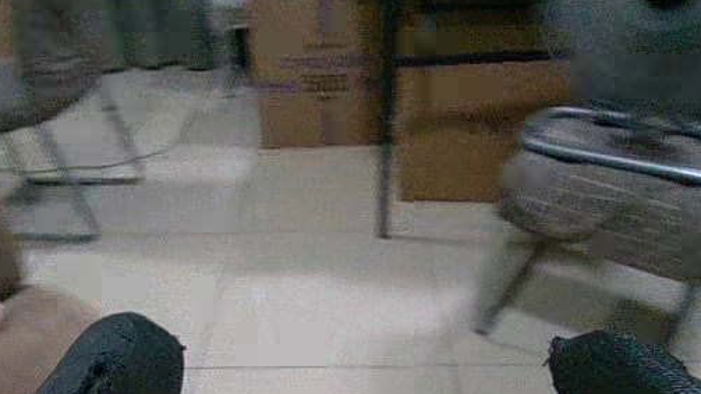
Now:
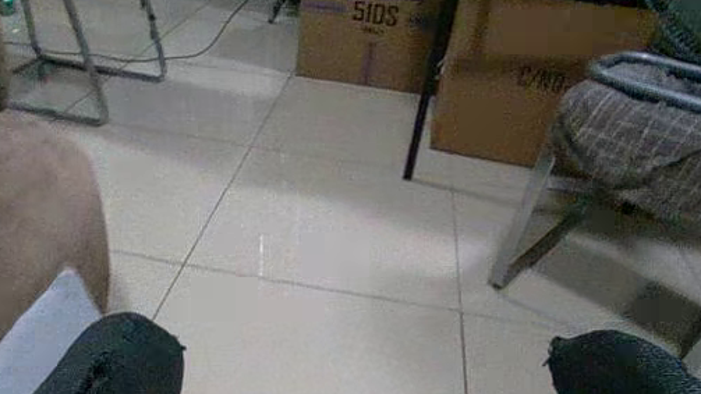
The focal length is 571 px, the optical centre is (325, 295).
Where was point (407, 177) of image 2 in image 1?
[383, 236]
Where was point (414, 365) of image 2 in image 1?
out of view
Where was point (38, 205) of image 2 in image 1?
hidden
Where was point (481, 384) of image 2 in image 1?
out of view
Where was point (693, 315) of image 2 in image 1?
[664, 324]
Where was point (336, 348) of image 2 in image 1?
out of view
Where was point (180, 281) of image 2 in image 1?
[198, 385]
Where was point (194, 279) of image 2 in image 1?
[210, 380]
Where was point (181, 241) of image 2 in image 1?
[191, 344]
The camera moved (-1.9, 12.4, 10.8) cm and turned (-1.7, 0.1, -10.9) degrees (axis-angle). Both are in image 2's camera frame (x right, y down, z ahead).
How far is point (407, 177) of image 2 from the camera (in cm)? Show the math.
In image 1: (383, 236)
Lens distortion: small
With the camera's turn undone = (383, 236) rotated by (1.7, -0.1, 10.9) degrees = (394, 231)
Parallax in y = 231 - 177 = 54 px
Pixels from centre = 231 - 295 = -64 px
Depth = (focal length * move down - pixels from centre * move ahead) / parallax = (571 * 12.4 - (-64) * 10.8) / 54 = (7080.4 - (-691.2)) / 54 = 7771.6 / 54 = 143.9 cm
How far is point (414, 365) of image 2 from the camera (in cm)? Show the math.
In image 1: out of view, so can't triangulate
Depth ~ 96.1 cm
